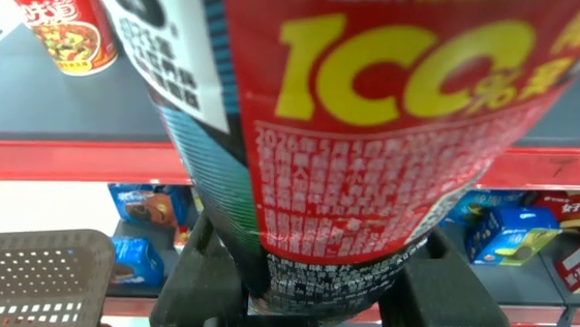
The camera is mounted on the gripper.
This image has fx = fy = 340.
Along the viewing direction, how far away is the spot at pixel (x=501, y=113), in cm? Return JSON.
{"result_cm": 3.8}
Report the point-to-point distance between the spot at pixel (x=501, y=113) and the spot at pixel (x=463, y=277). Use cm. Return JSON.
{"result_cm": 4.8}
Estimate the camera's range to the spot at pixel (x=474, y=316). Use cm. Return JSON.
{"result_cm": 6.5}
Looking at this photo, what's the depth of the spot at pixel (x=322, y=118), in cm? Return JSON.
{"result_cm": 3.6}
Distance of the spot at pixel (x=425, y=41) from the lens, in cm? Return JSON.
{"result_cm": 3.1}
